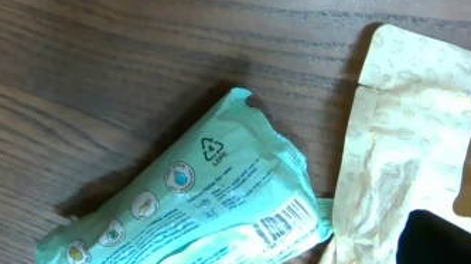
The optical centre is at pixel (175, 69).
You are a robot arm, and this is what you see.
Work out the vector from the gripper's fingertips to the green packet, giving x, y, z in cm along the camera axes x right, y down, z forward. (1.9, 2.7, 9.8)
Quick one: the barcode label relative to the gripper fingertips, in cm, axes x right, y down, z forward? (4.9, 3.3, 10.1)
